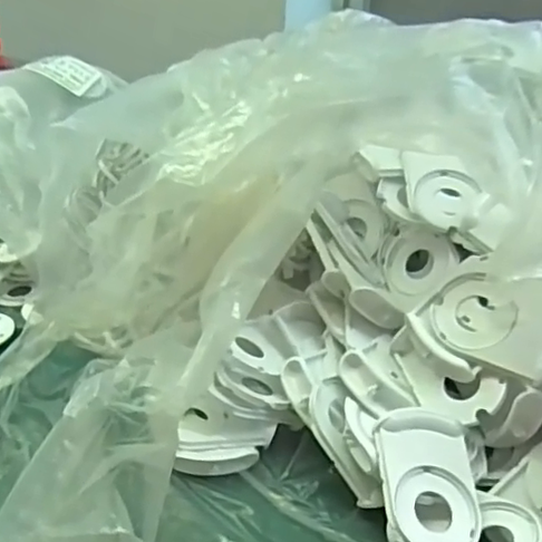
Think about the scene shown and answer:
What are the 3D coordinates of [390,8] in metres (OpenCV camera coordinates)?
(0.274, -0.600, 1.579)

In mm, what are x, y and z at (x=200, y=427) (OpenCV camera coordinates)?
(-49, 108, 454)

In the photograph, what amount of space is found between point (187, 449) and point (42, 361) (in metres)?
0.142

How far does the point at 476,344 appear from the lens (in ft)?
1.351

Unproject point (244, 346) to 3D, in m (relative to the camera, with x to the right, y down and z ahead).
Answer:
(-0.018, 0.053, 0.464)

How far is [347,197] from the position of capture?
54.9 cm

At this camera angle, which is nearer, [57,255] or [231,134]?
[231,134]

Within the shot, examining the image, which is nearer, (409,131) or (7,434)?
(409,131)

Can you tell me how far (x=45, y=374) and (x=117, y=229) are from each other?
127mm

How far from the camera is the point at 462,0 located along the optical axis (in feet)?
5.119

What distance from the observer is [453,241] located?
48.2 cm

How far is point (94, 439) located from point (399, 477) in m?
0.177

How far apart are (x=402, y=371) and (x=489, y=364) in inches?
2.34

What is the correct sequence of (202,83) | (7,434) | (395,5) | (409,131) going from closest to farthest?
1. (409,131)
2. (7,434)
3. (202,83)
4. (395,5)

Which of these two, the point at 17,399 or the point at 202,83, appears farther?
the point at 202,83

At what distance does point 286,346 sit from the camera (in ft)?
1.578

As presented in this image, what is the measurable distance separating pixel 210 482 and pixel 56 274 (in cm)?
22.2

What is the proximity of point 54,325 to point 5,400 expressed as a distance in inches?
2.49

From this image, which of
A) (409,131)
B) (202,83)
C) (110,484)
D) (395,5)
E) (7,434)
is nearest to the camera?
(110,484)

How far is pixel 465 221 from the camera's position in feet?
1.538

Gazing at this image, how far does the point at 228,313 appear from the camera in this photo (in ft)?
1.305

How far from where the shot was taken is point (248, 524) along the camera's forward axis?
15.80 inches

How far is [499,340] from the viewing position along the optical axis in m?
0.406
